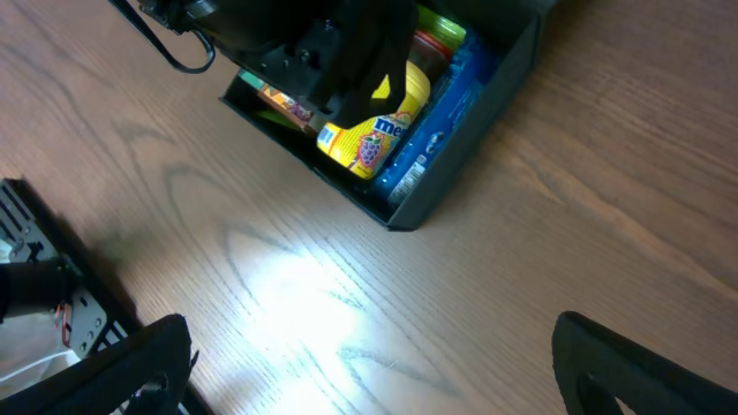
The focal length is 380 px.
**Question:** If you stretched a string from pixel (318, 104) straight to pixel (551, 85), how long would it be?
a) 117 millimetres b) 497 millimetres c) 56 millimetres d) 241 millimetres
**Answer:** d

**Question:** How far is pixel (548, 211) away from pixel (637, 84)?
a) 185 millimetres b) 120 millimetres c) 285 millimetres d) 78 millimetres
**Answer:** b

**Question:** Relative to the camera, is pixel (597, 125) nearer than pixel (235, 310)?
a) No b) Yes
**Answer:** b

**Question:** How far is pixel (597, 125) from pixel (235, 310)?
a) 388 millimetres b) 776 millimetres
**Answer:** a

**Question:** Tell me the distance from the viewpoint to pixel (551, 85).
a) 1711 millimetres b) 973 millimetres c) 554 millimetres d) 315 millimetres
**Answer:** d

